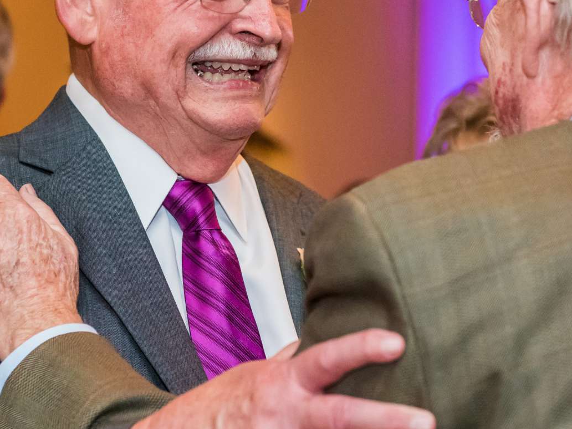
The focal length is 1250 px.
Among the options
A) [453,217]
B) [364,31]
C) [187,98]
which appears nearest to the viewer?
[453,217]

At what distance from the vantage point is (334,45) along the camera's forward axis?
228 inches

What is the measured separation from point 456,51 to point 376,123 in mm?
541

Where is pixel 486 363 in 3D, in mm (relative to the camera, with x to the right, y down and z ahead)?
(188, 139, 1190)

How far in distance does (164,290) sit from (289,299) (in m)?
0.28

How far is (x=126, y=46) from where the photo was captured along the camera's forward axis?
188 centimetres

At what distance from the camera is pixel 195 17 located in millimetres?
1854

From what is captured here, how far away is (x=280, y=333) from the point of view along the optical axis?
1885 millimetres

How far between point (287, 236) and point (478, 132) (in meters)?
0.78

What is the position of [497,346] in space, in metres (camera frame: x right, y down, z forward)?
(0.20, 0.12, 1.19)

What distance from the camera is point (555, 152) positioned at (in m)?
1.27

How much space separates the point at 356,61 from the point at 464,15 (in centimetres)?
62

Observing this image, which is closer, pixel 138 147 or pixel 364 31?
pixel 138 147

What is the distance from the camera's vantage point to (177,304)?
1.77 meters

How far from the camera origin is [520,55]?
1.43m

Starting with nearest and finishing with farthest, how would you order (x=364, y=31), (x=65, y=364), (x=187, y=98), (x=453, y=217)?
(x=453, y=217), (x=65, y=364), (x=187, y=98), (x=364, y=31)

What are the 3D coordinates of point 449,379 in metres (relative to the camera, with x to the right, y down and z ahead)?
(0.15, 0.15, 1.19)

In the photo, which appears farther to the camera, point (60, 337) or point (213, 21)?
point (213, 21)

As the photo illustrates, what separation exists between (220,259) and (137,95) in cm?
28

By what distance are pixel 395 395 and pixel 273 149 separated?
3.41m

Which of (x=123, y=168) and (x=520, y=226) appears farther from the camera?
(x=123, y=168)

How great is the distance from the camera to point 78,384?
148 centimetres

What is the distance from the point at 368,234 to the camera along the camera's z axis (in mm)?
1196
